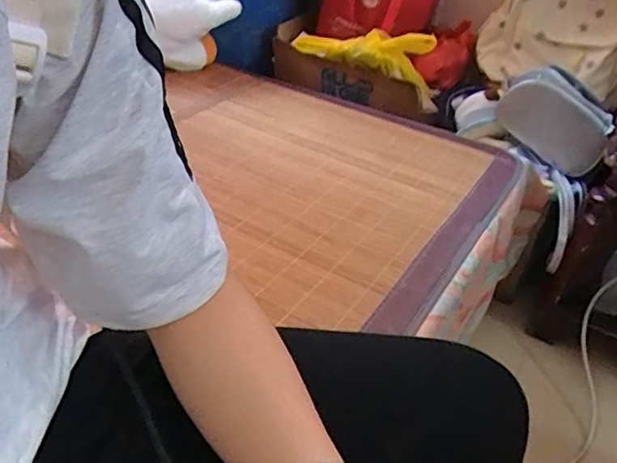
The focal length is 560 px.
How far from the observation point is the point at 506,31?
3.741 ft

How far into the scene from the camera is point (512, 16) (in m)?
1.114

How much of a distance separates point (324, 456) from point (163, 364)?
130 mm

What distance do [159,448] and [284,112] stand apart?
81.5 centimetres

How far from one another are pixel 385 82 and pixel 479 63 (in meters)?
0.235

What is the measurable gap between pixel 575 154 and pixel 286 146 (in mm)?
503

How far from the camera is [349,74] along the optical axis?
114.9 cm

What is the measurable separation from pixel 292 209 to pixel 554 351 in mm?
598

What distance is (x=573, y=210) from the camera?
0.972 meters

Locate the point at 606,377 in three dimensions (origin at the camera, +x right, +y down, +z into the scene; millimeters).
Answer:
(565, 277, 1068)

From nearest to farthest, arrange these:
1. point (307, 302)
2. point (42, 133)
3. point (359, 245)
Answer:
point (42, 133) < point (307, 302) < point (359, 245)

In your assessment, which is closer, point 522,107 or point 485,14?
point 522,107

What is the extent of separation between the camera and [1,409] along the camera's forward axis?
0.330 meters

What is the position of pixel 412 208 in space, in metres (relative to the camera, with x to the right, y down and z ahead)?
(0.158, -0.035, 0.855)

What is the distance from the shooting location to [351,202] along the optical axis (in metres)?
0.858

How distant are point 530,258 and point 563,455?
347mm

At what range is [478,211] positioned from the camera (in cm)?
86.5

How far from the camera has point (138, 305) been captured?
1.124ft

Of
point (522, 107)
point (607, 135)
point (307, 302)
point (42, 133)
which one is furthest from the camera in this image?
point (522, 107)

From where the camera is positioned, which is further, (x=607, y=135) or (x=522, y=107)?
(x=522, y=107)

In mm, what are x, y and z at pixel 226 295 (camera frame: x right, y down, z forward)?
(-56, 44, 381)

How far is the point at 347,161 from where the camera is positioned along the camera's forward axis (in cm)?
95.2

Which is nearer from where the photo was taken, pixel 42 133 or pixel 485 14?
pixel 42 133
